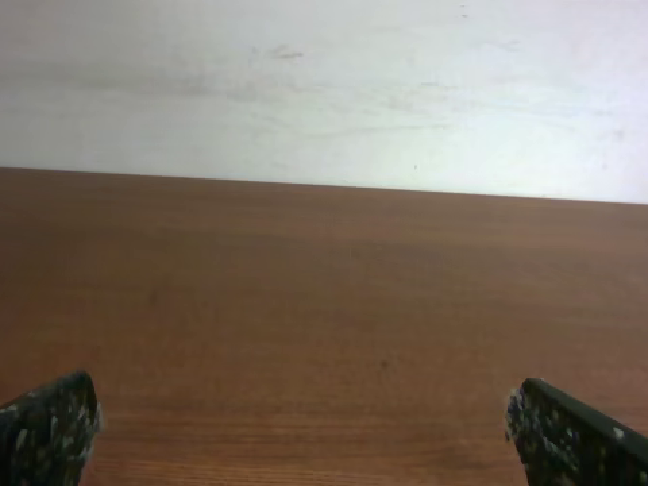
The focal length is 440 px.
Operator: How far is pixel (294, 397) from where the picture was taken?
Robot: ~0.305 m
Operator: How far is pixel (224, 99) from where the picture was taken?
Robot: ~0.576 m
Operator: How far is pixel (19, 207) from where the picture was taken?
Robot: ~0.517 m
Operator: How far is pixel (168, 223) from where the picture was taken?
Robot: ~0.504 m
